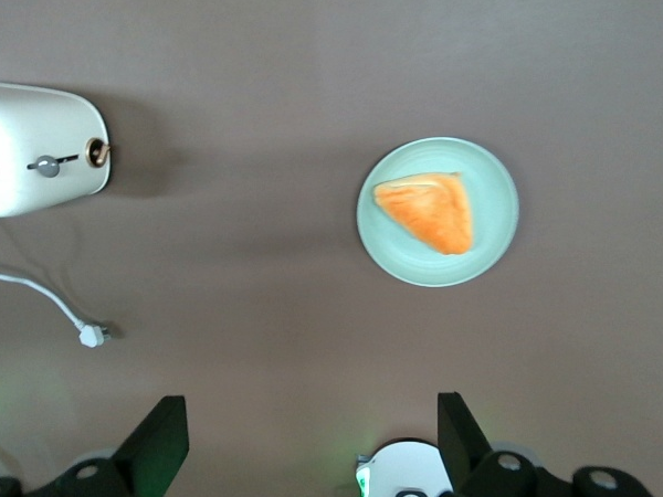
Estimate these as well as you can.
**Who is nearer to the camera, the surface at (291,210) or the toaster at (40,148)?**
Should be the toaster at (40,148).

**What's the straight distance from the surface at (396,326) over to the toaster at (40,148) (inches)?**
Somewhere around 19.5 inches.

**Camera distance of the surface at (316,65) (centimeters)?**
Roughly 51.6 centimeters.

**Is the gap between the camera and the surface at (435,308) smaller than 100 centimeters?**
Yes

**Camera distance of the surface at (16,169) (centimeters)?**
I'd say 45.2 centimeters.

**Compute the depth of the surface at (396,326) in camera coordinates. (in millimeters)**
622 millimeters.

